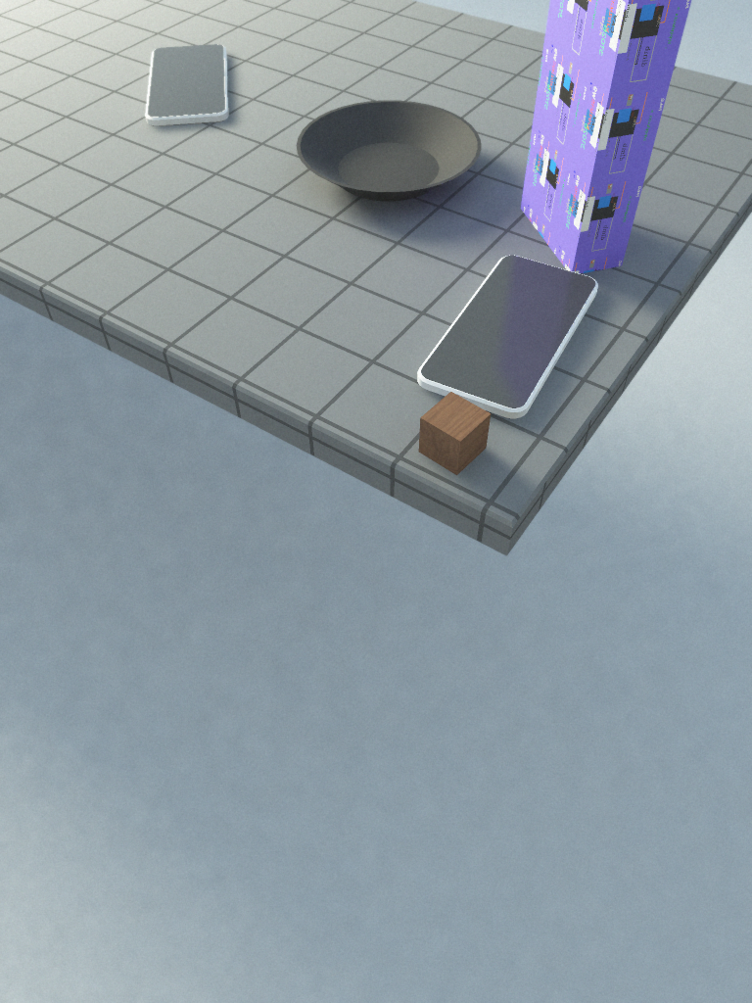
Q: I want the depth gap: how far behind the cube at x=453, y=432 is the phone at x=187, y=85?
A: 30.8 centimetres
Q: Please report the distance between the lens and the plate at x=389, y=148.
A: 67.9 centimetres
Q: Compute the depth of the surface at x=421, y=107 in camera coordinates.
A: 68.4 centimetres
Q: I'd like the distance from the camera to the surface at x=204, y=57.
A: 78.4 centimetres
Q: Distance, the phone at x=187, y=85 to the plate at x=389, y=148?
A: 21.3 centimetres
Q: Range to the surface at x=263, y=974?
A: 88.4 centimetres
Q: Need depth of the surface at x=196, y=195 from the camera.
A: 64.3 centimetres
Q: Say which is more distant from the camera: the surface at x=706, y=643 or the surface at x=581, y=275.
A: the surface at x=706, y=643
